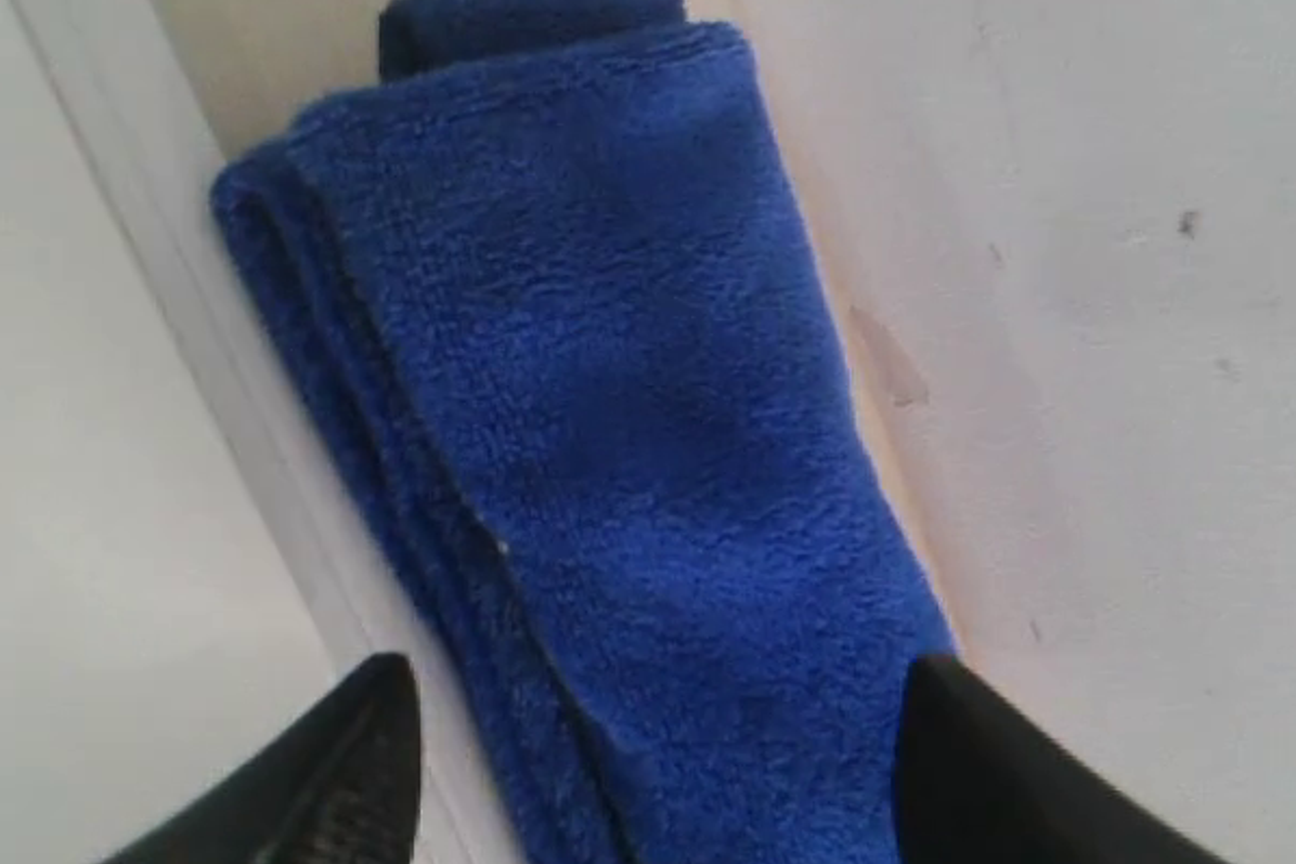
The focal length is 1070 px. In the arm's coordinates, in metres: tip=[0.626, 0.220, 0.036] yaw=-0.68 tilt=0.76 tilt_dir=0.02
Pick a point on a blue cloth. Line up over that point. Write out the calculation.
Blue cloth: pixel (633, 514)
Spot straight below the gripper: (587, 711)
Gap right in the picture ≈ 0.001 m
Gap up in the picture ≈ 0.024 m
Picture right, in the arm's axes = (cos(yaw), sin(yaw)) = (cos(-0.68), sin(-0.68)) = (0.778, -0.629)
Picture up, in the arm's axes = (-sin(yaw), cos(yaw)) = (0.629, 0.778)
Move = gap right × picture right + gap up × picture up = 0.001 × (0.778, -0.629) + 0.024 × (0.629, 0.778) = (0.016, 0.018) m
Goal = tip + move = (0.626, 0.220) + (0.016, 0.018) = (0.642, 0.238) m
Length of the move = √(0.016² + 0.018²) = 0.024 m
Lined up before moving (within 0.02 m)? 0.024 ≥ 0.02, so no
